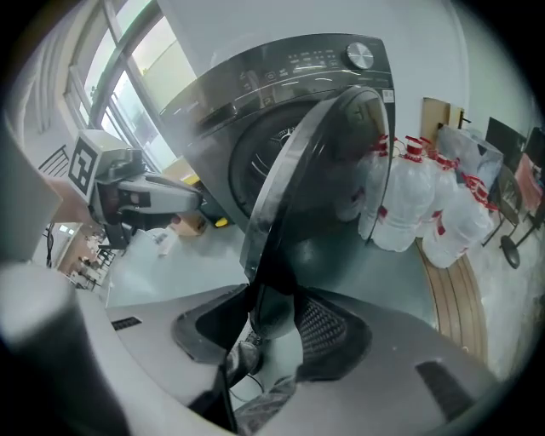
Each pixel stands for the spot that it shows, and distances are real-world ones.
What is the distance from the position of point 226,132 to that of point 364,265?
82.6 cm

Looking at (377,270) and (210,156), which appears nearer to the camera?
(210,156)

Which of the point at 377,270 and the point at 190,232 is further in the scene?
the point at 190,232

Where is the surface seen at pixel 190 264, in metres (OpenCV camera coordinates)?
(-0.716, 0.397, 1.019)

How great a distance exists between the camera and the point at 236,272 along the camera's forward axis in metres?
0.820

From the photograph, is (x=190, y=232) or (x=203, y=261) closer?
(x=203, y=261)

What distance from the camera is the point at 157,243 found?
1.297 m

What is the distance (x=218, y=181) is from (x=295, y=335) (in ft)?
2.477

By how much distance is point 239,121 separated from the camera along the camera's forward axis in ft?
0.858

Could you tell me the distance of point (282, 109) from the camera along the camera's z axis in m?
0.235

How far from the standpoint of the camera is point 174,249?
122.9 cm

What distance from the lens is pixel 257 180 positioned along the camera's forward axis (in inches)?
15.60

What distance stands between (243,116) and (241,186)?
0.207 metres

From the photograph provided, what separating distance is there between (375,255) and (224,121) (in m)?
0.878

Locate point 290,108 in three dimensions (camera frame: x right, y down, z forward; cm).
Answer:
(4.7, -24.9, 23.2)

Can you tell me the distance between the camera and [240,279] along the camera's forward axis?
2.554ft

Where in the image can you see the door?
(323, 196)

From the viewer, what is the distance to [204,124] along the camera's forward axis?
0.897 feet
